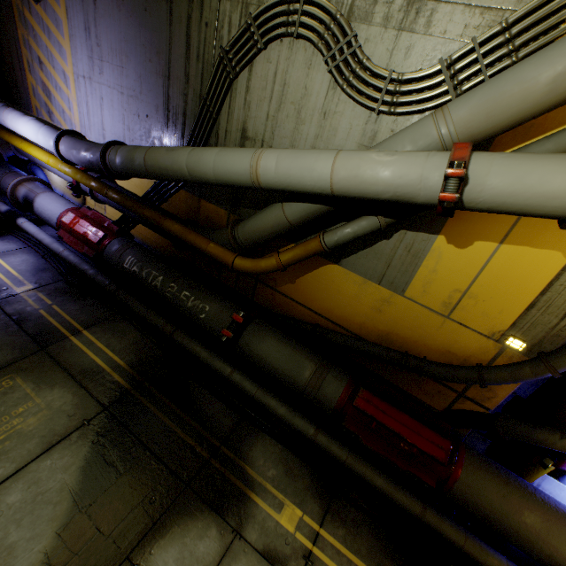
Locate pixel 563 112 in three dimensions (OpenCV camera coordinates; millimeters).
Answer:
(2781, -1683, 2800)

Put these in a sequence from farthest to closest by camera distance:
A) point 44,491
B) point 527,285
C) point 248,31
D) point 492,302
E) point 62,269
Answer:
point 62,269 → point 248,31 → point 492,302 → point 527,285 → point 44,491

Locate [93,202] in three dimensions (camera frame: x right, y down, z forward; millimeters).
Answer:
(-5048, -2149, 7575)

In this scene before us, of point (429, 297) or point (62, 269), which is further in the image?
point (62, 269)

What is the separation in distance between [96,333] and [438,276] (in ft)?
17.7

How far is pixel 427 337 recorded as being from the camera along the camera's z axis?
4.30 metres

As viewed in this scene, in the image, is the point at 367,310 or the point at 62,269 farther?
the point at 62,269

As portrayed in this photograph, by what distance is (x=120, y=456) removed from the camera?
3.38 meters

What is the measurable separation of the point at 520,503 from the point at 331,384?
249 cm

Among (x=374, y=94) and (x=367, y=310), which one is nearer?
(x=374, y=94)

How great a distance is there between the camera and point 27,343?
4286 mm

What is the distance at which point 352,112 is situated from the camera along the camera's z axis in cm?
373

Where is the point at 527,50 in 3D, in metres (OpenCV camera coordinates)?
(2.35, -2.24, 2.72)

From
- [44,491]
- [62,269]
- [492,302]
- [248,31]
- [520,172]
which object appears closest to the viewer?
[520,172]

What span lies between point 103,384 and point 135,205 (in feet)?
9.85

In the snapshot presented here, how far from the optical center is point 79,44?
5.78m

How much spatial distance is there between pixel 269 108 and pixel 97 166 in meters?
3.14

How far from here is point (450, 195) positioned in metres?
2.32

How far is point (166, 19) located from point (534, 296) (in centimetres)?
674

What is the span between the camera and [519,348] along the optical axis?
144 inches

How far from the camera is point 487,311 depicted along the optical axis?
3.76 m

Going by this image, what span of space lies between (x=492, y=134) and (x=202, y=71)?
4.33m

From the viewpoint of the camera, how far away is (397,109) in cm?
341
